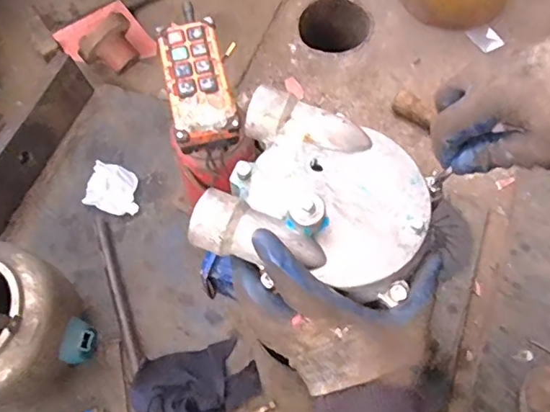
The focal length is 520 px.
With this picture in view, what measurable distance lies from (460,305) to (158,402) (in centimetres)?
47.6

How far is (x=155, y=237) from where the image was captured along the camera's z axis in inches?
34.32

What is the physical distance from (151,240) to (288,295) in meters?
0.542

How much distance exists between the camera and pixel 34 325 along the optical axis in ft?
2.127

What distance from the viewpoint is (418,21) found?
107.9 cm

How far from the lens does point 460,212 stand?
88.0 centimetres

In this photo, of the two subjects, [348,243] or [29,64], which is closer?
[348,243]

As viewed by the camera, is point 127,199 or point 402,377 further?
point 127,199

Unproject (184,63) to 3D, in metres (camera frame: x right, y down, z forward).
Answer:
(-0.105, -0.167, 0.599)

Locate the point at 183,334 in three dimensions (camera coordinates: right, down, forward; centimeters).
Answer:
(-14.3, 20.0, 80.0)

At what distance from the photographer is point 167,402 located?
0.723 metres

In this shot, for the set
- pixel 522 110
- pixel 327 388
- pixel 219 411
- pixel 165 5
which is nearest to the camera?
pixel 522 110

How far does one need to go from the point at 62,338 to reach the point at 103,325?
11.9 centimetres

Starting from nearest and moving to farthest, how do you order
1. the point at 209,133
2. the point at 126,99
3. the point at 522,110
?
the point at 522,110 < the point at 209,133 < the point at 126,99

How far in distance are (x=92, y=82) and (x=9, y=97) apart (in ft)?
0.559

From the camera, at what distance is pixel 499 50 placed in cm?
105.1

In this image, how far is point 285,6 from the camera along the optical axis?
107.2 cm

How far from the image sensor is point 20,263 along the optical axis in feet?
2.265

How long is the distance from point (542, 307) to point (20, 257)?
2.550 feet

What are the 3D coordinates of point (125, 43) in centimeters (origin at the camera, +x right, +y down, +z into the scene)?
(-28.7, -31.2, 97.9)

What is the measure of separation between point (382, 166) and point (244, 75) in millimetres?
629

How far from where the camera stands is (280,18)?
3.498ft

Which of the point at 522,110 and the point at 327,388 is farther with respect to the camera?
the point at 327,388
